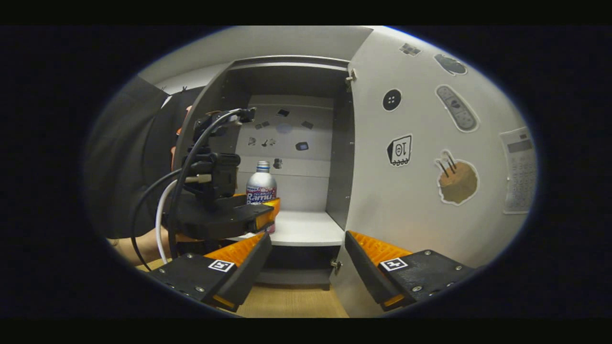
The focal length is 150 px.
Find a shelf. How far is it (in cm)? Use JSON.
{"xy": [306, 229], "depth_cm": 37.5}
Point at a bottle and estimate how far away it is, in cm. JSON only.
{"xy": [261, 184], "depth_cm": 30.2}
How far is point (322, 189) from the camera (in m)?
0.616
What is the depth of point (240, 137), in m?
0.554
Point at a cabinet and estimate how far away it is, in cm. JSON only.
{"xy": [224, 92], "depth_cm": 30.0}
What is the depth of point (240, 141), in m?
0.556
